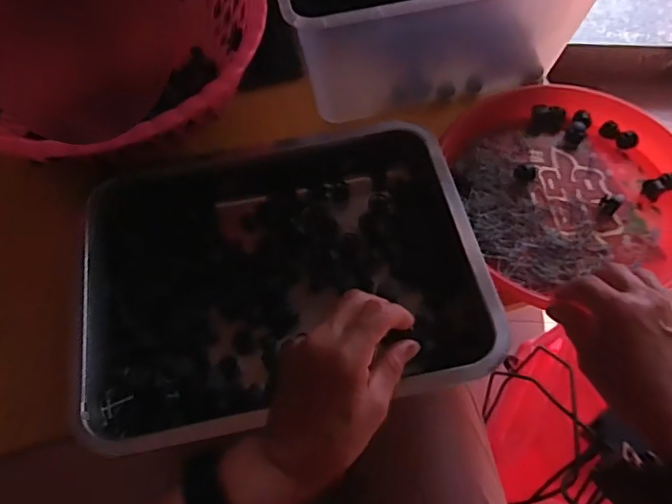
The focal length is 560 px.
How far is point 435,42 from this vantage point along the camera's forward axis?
0.567 meters

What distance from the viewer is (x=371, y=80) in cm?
55.4

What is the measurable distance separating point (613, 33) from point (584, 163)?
0.841 m

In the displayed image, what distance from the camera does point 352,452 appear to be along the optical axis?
333mm

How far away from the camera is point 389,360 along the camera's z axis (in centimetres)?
35.8

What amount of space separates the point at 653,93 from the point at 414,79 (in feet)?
3.074

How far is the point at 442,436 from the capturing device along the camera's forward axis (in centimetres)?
43.0

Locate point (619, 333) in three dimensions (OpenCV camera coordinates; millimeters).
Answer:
(181, 52, 353)

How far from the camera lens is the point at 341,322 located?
344 mm

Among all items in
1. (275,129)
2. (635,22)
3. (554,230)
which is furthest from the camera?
(635,22)

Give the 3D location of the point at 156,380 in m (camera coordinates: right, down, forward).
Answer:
(-0.133, 0.095, 0.415)

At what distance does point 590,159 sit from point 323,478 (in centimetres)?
38.5

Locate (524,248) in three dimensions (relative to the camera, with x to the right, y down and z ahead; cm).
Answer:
(16.0, -0.3, 47.3)

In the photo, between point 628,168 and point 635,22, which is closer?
point 628,168

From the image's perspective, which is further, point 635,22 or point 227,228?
point 635,22

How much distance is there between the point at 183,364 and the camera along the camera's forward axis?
0.429 m

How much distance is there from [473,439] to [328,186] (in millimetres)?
247

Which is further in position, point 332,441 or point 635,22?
point 635,22

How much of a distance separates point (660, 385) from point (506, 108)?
11.83 inches

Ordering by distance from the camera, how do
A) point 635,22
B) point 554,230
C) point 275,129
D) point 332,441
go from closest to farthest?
point 332,441, point 554,230, point 275,129, point 635,22

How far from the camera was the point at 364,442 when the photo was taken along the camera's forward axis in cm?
33.7

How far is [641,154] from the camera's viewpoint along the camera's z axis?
0.520 m

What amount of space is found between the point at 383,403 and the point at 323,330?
0.058m
